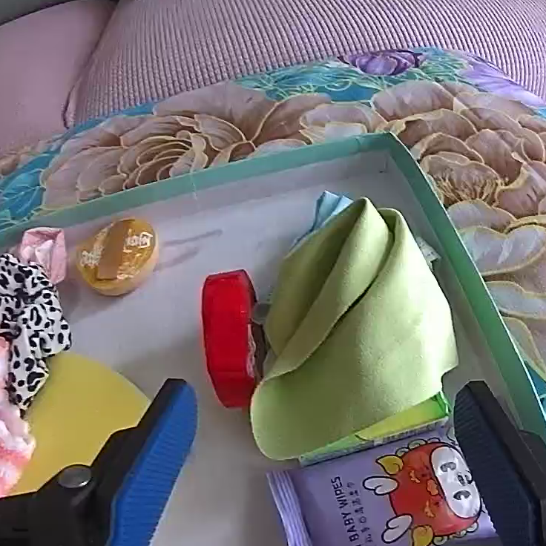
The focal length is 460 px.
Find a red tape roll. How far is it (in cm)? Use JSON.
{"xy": [228, 335], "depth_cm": 16.4}
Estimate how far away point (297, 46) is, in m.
0.42
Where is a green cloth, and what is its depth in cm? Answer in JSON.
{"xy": [358, 328], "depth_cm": 15.6}
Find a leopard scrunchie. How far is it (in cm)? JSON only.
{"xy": [24, 320], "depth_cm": 17.1}
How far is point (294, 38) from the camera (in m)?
0.42
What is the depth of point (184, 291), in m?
0.24
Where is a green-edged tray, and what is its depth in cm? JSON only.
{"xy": [410, 172], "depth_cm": 25.0}
